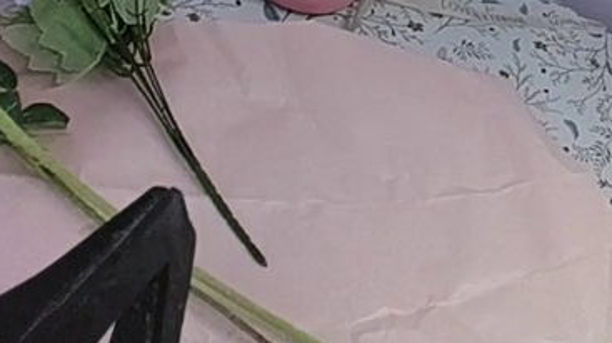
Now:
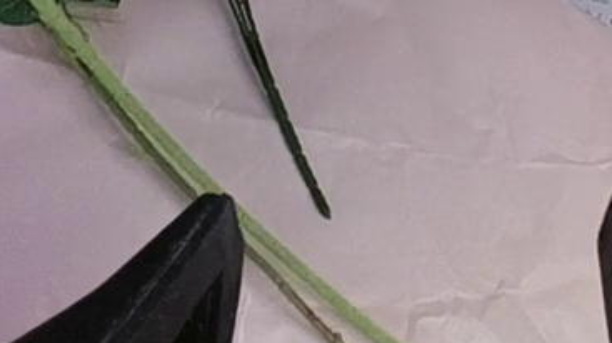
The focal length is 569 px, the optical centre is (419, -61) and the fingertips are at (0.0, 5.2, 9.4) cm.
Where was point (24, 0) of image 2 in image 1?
out of view
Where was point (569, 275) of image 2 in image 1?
[495, 284]
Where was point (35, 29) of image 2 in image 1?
[4, 149]
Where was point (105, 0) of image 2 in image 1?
[56, 123]
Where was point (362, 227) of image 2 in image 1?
[296, 269]
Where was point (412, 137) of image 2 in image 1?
[326, 193]
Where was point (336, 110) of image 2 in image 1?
[256, 182]
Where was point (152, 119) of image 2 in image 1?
[108, 203]
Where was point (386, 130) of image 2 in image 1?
[302, 191]
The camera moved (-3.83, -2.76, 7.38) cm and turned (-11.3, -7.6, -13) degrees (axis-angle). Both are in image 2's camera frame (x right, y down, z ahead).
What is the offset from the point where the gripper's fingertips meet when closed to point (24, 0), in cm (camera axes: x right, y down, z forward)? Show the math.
Match in image 1: out of view, so can't triangulate
Depth by eye: about 21.8 cm
Right of the camera: about -18.3 cm
Down from the camera: about 2.8 cm
Offset = (right, down, depth) - fingertips = (-18.3, 2.8, 21.8) - (0.0, 5.2, 9.4) = (-18.3, -2.4, 12.4) cm
Would the fingertips close on that exact spot? no
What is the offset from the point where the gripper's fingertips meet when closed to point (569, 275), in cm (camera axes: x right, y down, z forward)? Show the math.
Match in image 1: (495, 284)
Lens distortion: large, but it mostly cancels out here
With the camera's turn undone = (495, 284) rotated by (11.3, 7.6, 13) degrees = (500, 166)
Parallax in y = 166 - 275 = -109 px
Pixels from centre = 166 - (-61) = 227 px
Depth = (focal length * move down - pixels from centre * move ahead) / parallax = (569 * (-2.76) - 227 * 7.38) / (-109) = (-1570.44 - 1675.26) / (-109) = -3245.7 / (-109) = 29.8 cm
Right of the camera: about 9.2 cm
Down from the camera: about 20.6 cm
Offset = (right, down, depth) - fingertips = (9.2, 20.6, 29.8) - (0.0, 5.2, 9.4) = (9.2, 15.4, 20.4) cm
Would the fingertips close on that exact spot? no
